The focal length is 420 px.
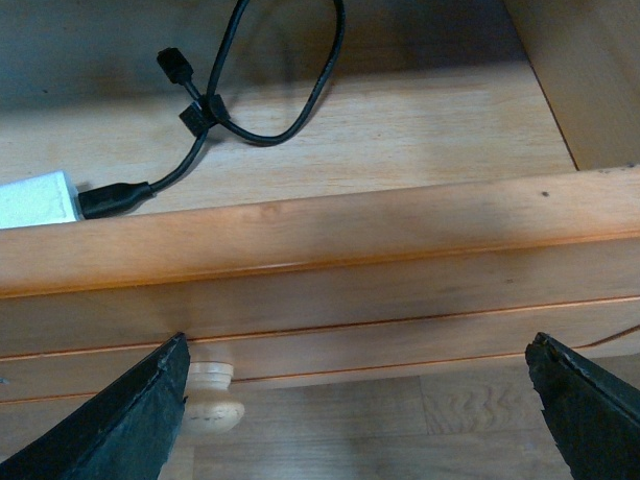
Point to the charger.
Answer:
[24,201]

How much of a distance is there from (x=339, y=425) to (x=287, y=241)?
0.397 meters

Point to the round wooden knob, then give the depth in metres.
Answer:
[213,396], 0.121 metres

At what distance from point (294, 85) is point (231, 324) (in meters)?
0.180

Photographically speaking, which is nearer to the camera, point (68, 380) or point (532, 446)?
point (68, 380)

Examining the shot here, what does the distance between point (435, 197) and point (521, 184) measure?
0.017 meters

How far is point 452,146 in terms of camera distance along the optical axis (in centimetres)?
22.3

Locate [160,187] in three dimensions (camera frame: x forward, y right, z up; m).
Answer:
(0.211, -0.081, 0.027)

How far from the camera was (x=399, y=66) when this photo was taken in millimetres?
246

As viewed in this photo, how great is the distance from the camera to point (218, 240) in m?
0.075

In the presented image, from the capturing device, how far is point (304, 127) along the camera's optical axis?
22.7cm

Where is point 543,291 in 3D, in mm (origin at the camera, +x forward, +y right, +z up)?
(95, 52, -12)

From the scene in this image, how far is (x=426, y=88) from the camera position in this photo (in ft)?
0.787

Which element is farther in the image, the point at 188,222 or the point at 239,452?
the point at 239,452

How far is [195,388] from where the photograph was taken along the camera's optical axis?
0.114 metres

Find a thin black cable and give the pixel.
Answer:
(314, 92)

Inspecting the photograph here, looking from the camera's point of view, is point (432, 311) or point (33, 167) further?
point (33, 167)

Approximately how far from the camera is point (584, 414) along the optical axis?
0.266 ft

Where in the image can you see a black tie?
[197, 115]

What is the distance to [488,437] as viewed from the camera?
16.06 inches

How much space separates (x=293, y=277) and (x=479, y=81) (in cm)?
21.7
